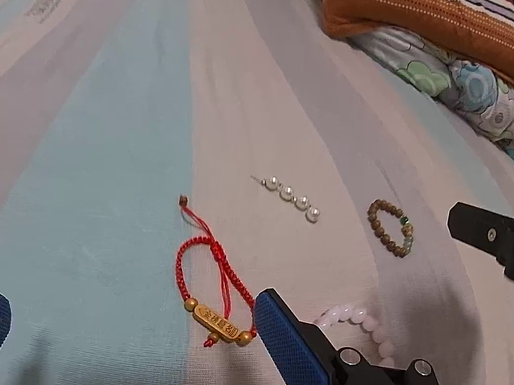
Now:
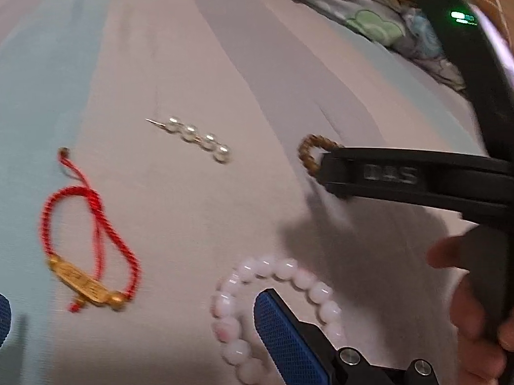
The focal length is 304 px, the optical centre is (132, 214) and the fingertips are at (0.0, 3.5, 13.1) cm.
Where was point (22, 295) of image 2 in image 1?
[159, 330]
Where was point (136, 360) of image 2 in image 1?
out of view
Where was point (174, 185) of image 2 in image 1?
[278, 241]
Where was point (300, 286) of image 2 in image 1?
[367, 329]
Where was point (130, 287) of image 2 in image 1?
[253, 327]
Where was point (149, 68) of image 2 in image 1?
[241, 121]
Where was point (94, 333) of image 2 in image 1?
[223, 365]
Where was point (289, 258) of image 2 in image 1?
[362, 306]
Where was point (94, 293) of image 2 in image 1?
[228, 332]
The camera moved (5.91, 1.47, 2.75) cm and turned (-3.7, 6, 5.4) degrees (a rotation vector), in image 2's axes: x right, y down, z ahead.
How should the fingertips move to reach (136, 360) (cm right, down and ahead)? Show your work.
In image 1: out of view, so can't triangulate
Depth ≈ 12.4 cm
Right of the camera ≈ 0.2 cm
Down from the camera ≈ 6.5 cm
Offset = (right, down, depth) − fingertips = (0.2, 6.5, 12.4) − (0.0, 3.5, 13.1) = (0.2, 3.0, -0.7) cm
Would the fingertips close on that exact spot? no
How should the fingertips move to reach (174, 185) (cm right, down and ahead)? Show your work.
In image 1: (278, 241)
Lens distortion: too large to triangulate
Depth ≈ 18.3 cm
Right of the camera = (x − centre x) × depth ÷ focal length = (174 − 132) × 18.3 ÷ 304 = 2.5 cm
Down from the camera = (y − centre y) × depth ÷ focal length = (185 − 214) × 18.3 ÷ 304 = -1.7 cm
Offset = (right, down, depth) − fingertips = (2.5, -1.7, 18.3) − (0.0, 3.5, 13.1) = (2.5, -5.2, 5.2) cm
Would the fingertips close on that exact spot? no
